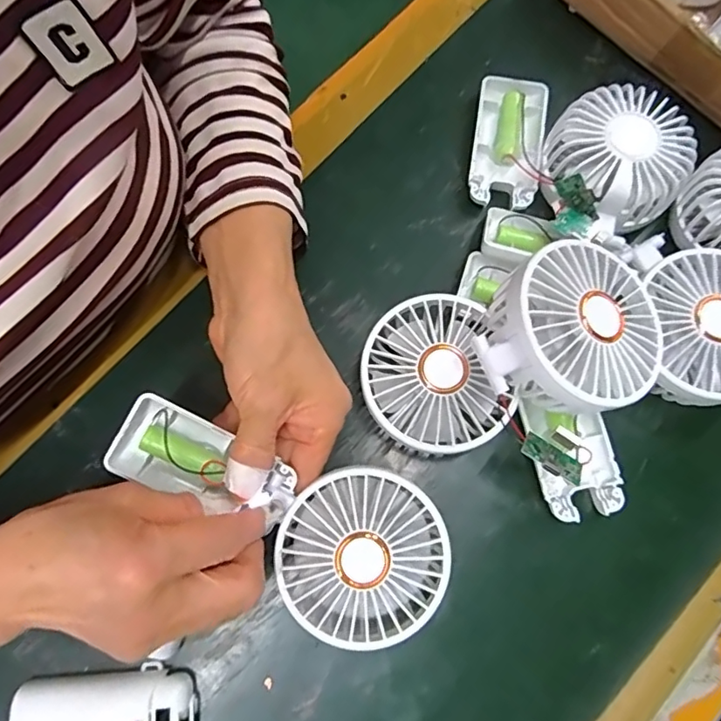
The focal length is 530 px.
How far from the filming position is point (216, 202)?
0.945 feet

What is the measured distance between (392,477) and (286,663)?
124 mm

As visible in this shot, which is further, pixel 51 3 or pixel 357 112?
pixel 357 112

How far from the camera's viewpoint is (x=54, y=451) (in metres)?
0.318

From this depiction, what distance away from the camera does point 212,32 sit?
0.302 metres

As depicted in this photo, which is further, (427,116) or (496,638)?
(427,116)

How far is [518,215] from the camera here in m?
0.342

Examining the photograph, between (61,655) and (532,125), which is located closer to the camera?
(61,655)

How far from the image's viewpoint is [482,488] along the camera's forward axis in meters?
0.319

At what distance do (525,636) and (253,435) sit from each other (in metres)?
0.189

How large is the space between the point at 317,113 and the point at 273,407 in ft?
0.749

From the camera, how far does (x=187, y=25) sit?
0.962 feet

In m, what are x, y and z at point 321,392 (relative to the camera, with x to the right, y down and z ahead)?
(-0.020, 0.016, 0.271)

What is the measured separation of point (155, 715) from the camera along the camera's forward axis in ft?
0.908

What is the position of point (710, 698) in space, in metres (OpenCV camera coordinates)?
(0.189, 0.183, 0.288)

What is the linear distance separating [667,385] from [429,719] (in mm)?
225

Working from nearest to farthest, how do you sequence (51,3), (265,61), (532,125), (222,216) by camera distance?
(51,3) → (222,216) → (265,61) → (532,125)

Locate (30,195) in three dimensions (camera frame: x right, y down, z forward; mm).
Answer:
(-134, -67, 217)

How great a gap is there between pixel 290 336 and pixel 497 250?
0.148 meters

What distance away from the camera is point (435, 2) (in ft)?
1.312

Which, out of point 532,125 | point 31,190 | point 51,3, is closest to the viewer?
point 51,3

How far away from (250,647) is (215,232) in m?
0.229

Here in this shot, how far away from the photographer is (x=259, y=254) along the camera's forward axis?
266 mm
